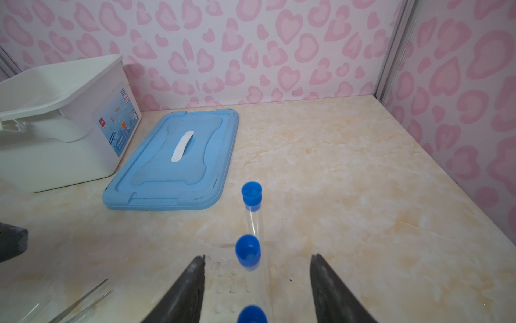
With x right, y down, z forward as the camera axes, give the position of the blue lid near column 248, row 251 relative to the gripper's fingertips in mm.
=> -4, 0, 16
